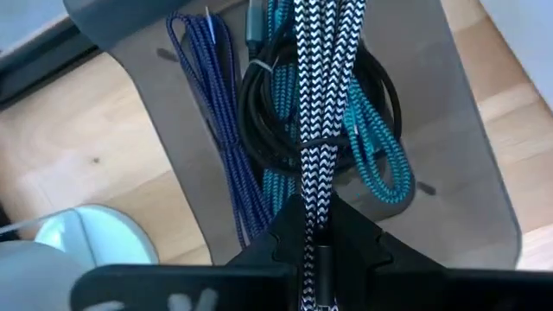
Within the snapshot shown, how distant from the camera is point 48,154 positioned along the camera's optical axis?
215 millimetres

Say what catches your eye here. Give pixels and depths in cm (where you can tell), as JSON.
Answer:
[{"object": "black-and-white braided cable", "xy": [321, 103]}, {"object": "dark blue cable", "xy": [207, 103]}, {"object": "teal cable", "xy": [371, 142]}, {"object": "grey bin", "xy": [467, 155], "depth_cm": 18.3}, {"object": "coiled black cable", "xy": [276, 130]}]

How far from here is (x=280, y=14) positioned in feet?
0.52

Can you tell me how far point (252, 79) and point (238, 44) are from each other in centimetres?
4.8

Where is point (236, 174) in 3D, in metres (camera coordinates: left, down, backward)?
(0.027, 0.010, -0.180)

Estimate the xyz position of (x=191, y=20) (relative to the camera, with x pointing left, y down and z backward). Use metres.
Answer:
(0.056, -0.088, -0.177)

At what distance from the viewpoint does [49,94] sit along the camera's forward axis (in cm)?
20.9

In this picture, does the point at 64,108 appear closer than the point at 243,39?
No

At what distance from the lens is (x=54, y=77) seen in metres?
0.20

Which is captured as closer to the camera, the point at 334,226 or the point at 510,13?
the point at 334,226

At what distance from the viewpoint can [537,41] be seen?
150 mm

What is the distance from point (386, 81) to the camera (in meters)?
0.17

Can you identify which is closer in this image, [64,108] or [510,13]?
[510,13]

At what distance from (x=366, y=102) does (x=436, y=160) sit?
0.07 metres

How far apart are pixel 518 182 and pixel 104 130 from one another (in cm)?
29.1

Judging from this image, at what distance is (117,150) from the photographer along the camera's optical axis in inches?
8.21

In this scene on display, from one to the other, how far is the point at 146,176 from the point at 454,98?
22.1 centimetres

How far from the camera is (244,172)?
179 millimetres
